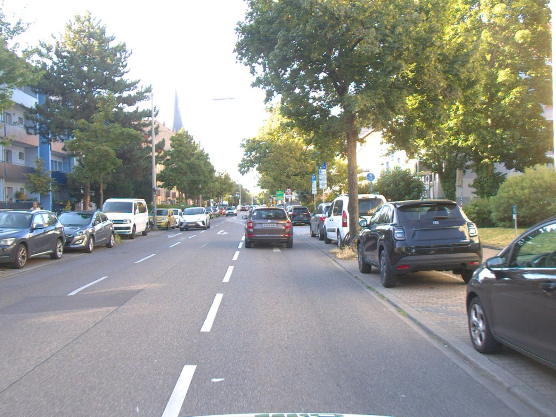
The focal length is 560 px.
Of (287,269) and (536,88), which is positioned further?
(536,88)

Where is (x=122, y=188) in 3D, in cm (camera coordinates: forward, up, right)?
(5287, 183, -1471)

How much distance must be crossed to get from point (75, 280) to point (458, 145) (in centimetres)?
2313

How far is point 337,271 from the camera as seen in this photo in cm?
1306

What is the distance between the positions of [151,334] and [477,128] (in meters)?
28.7

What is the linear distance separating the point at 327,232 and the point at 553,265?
17.2 metres

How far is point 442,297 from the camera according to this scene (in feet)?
29.9

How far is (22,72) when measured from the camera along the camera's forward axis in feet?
44.7

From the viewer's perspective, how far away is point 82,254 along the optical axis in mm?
19858

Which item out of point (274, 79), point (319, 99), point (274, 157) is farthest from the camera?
point (274, 157)

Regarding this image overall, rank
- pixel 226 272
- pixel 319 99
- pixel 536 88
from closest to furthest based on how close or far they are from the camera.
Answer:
pixel 226 272 < pixel 319 99 < pixel 536 88

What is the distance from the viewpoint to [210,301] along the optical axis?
893 cm

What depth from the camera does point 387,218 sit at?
10705 mm

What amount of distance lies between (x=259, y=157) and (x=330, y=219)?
38812 millimetres

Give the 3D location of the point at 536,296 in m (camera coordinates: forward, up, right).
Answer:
(4.72, -0.70, 2.16)

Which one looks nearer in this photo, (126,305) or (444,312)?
(444,312)

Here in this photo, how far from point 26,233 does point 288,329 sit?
1128cm

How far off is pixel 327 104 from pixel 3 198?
31490 millimetres

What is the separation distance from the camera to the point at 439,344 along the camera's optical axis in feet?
20.9

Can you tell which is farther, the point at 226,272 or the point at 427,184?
the point at 427,184

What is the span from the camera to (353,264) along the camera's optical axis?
1451cm

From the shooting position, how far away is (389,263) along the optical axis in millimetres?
10216

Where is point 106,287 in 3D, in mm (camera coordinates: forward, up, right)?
(10676, -1438, -3267)
